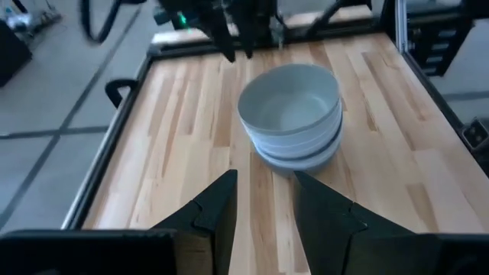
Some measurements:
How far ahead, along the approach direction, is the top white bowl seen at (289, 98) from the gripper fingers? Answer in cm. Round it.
34 cm
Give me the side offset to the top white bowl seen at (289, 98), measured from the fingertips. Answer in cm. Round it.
6 cm to the right
